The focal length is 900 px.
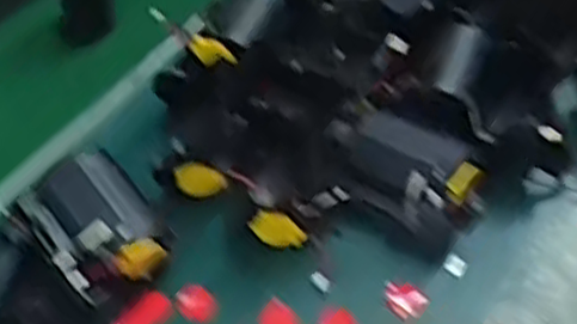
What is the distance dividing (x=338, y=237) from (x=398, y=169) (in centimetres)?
4.6

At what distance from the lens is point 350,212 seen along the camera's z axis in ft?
1.539

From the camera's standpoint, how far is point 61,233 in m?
0.424

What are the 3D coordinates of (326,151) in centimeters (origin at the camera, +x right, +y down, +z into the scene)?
(2.0, -0.6, 47.7)

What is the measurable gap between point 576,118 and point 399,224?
0.419 ft

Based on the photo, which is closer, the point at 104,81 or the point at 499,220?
the point at 499,220

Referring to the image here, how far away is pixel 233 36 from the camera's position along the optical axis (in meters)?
0.519

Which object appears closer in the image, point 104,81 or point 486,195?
point 486,195

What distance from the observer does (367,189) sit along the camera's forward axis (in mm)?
465

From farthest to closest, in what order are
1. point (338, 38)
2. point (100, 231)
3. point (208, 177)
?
point (338, 38) → point (208, 177) → point (100, 231)

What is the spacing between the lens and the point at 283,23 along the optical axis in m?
0.546

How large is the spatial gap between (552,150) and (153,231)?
20.9cm

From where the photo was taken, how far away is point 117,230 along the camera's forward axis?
416 mm

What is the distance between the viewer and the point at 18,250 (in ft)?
1.393

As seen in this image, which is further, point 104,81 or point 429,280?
point 104,81

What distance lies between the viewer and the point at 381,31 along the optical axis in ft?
1.714

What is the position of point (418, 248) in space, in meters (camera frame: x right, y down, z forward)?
(0.065, 0.043, 0.450)

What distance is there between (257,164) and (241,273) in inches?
2.43

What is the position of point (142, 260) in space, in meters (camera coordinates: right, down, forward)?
(-0.067, 0.045, 0.414)

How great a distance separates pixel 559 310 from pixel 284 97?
17.6 centimetres

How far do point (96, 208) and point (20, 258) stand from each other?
4.3 cm

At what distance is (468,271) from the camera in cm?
44.3

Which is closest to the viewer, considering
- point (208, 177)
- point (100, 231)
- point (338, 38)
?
point (100, 231)
